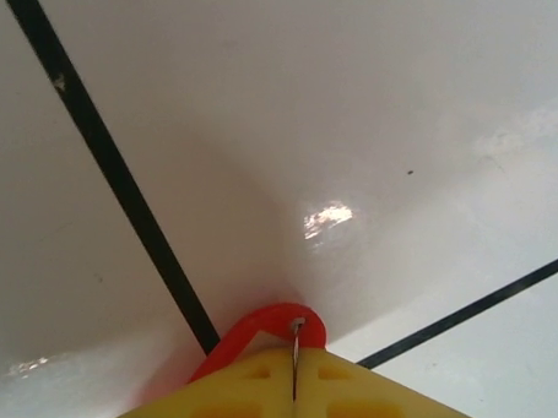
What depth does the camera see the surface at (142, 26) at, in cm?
Its depth is about 7.1 cm.
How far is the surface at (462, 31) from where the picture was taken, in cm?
Its depth is about 8.4 cm.
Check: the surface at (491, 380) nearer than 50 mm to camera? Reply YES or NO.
NO
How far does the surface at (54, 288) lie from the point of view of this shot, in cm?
It's 8.3 cm away.
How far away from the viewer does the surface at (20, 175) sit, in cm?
Close to 7.4 cm.
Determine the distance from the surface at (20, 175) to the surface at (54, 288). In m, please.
Just about 0.020 m.
